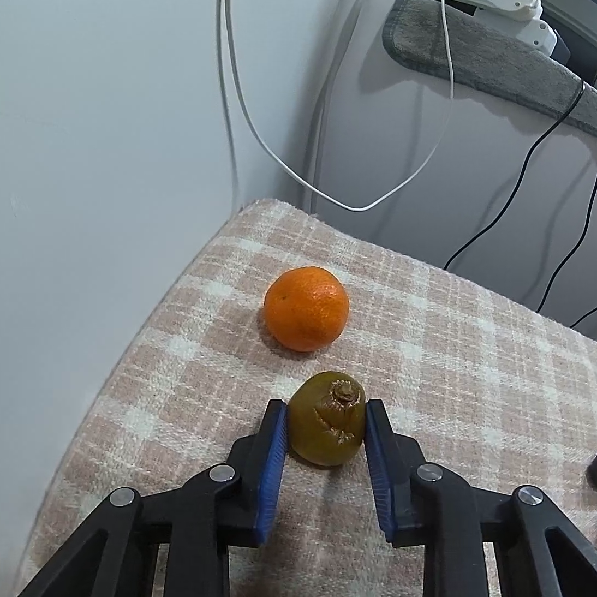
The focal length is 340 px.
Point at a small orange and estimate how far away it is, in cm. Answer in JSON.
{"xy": [306, 304], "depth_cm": 13.4}
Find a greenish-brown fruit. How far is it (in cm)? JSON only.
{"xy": [327, 410], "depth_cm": 11.1}
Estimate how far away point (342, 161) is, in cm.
35.5
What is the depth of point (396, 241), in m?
0.416
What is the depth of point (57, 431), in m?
0.086
